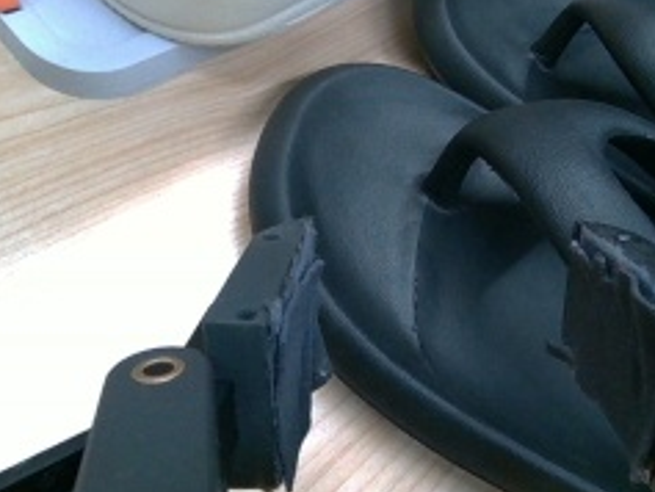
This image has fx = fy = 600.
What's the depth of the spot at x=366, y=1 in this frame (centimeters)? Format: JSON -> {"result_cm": 24.5}
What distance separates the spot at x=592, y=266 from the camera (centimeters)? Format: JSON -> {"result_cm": 9.4}
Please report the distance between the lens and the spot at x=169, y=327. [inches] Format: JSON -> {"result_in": 6.6}
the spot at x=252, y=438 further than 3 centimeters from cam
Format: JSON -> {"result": true}
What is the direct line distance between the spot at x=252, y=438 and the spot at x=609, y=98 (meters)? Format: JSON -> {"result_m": 0.205}
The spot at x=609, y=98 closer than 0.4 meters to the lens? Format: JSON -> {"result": true}
